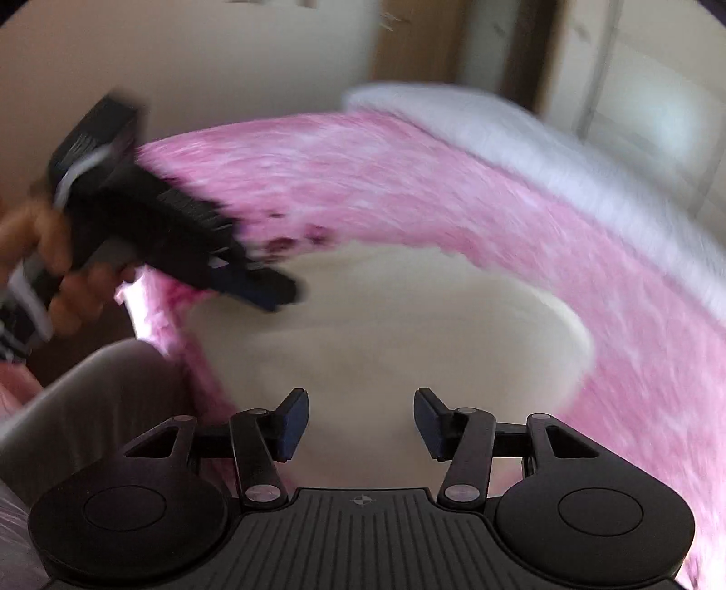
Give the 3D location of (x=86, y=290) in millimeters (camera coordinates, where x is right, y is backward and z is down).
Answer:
(-152, -144, -15)

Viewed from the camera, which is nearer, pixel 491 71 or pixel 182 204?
pixel 182 204

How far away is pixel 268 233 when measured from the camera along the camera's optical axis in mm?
401

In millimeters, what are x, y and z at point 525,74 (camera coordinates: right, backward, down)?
(1587, -2299, -2305)

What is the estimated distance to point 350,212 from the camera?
48.1 centimetres

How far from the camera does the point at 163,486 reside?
5.4 centimetres

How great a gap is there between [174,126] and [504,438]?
1.747 metres

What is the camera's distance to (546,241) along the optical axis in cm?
53.9

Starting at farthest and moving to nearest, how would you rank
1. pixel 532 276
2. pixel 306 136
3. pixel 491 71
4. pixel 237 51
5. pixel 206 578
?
pixel 491 71 > pixel 237 51 > pixel 306 136 > pixel 532 276 > pixel 206 578

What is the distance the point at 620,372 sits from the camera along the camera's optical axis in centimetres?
32.6

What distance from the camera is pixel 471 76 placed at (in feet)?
8.142

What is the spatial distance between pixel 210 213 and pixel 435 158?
715mm

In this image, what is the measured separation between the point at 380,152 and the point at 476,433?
2.435 ft

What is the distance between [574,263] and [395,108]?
2.449 feet

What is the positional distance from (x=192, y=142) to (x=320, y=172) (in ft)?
1.062

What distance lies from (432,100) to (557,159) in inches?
16.44

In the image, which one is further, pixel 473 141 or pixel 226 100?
pixel 226 100

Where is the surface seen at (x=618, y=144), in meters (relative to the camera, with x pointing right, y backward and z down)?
(1.571, -1.387, -1.050)

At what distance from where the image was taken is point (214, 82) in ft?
4.001

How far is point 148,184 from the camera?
0.476 feet

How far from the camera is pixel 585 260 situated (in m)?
0.524

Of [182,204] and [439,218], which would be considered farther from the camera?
[439,218]

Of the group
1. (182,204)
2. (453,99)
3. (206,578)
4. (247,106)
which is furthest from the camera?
(247,106)
